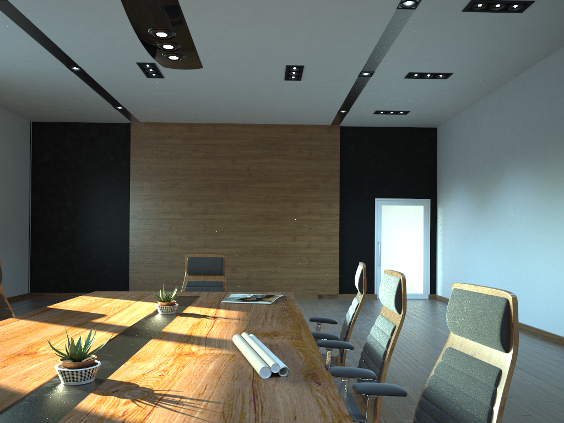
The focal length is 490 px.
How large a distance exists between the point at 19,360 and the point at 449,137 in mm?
9392

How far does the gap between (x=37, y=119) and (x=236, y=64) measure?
5.55 m

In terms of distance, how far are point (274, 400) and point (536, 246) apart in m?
6.26

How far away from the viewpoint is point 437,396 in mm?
1897

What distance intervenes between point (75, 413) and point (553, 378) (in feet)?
14.9

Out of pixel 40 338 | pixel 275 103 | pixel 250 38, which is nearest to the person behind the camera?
pixel 40 338

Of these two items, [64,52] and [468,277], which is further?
[468,277]

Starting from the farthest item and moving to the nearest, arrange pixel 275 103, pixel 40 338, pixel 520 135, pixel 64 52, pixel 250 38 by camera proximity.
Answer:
pixel 275 103, pixel 520 135, pixel 64 52, pixel 250 38, pixel 40 338

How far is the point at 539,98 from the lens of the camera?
661 centimetres

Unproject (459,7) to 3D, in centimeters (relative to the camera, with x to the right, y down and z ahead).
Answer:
(185, -236, 509)

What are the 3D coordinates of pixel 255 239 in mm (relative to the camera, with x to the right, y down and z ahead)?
(-554, 123, 10336)

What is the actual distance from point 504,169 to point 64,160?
8.53m

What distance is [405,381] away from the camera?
4.43 metres

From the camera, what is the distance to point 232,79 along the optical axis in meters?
7.47

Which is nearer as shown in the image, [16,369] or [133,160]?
[16,369]

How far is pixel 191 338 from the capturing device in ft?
7.87

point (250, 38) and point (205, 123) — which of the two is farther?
point (205, 123)

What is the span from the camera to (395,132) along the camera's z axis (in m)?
10.6

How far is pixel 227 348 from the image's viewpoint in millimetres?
2179

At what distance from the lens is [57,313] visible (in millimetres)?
3158

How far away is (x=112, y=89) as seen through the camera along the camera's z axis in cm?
802

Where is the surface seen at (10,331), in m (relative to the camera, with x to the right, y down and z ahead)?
(-1.41, 0.51, 2.53)

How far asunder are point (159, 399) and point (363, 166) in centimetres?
949
